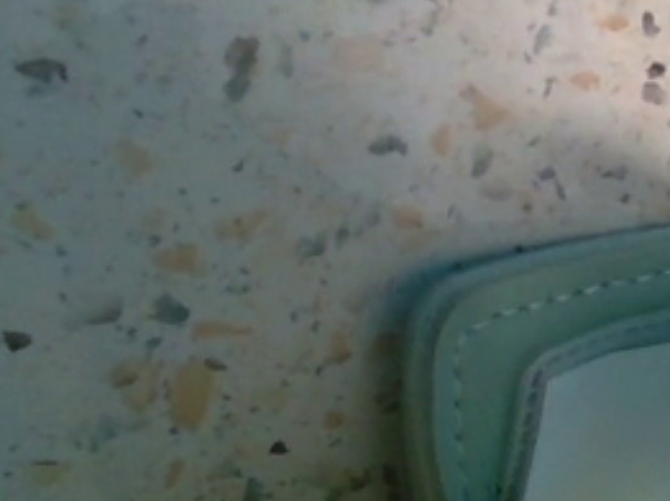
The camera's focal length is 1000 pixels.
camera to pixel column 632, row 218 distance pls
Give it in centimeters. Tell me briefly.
Pixel column 632, row 218 appears at a camera distance of 8.5 cm.
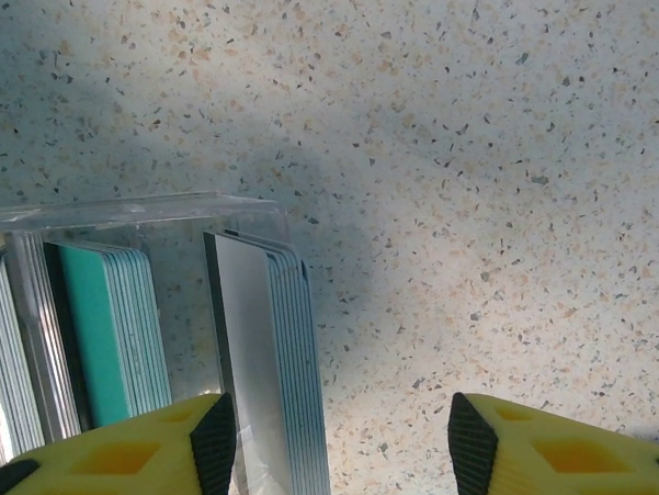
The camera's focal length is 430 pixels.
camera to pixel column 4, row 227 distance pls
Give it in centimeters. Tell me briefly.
Pixel column 4, row 227 appears at a camera distance of 14.7 cm.
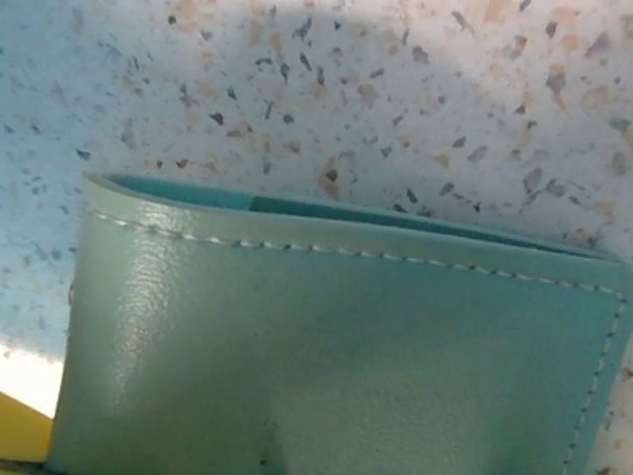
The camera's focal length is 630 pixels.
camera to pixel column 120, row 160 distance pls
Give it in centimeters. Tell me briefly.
Pixel column 120, row 160 appears at a camera distance of 12.4 cm.
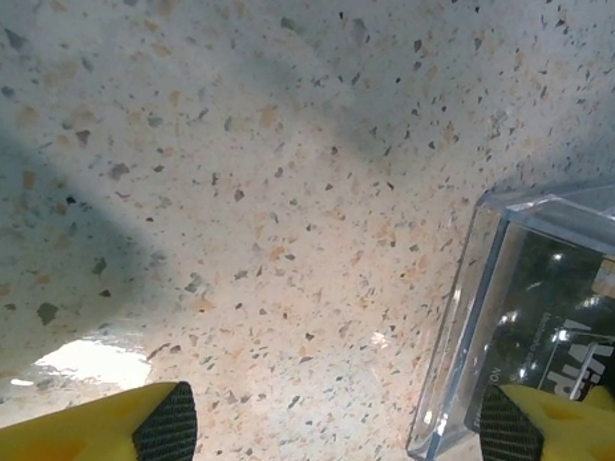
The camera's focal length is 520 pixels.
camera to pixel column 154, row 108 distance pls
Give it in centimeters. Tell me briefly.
Pixel column 154, row 108 appears at a camera distance of 8.8 cm.
